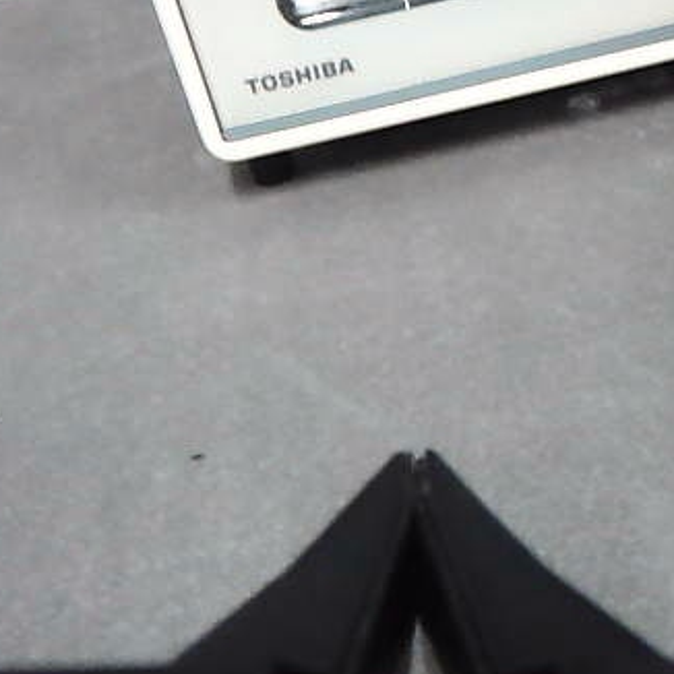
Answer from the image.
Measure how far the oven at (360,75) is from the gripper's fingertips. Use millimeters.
274
